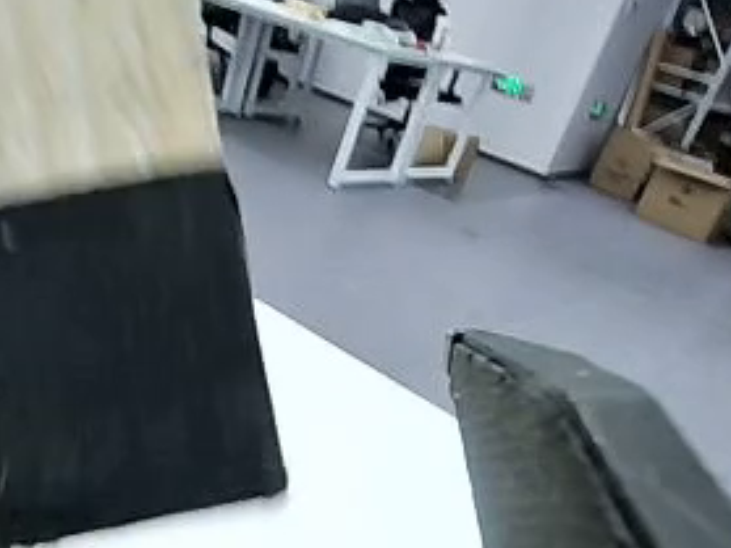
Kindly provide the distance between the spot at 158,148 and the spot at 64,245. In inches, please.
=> 0.6
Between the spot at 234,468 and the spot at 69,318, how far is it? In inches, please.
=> 0.9
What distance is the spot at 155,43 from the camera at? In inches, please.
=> 3.6
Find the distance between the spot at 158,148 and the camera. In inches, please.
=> 3.5
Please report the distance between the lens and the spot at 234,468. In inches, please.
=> 3.2
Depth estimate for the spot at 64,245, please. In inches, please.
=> 3.3
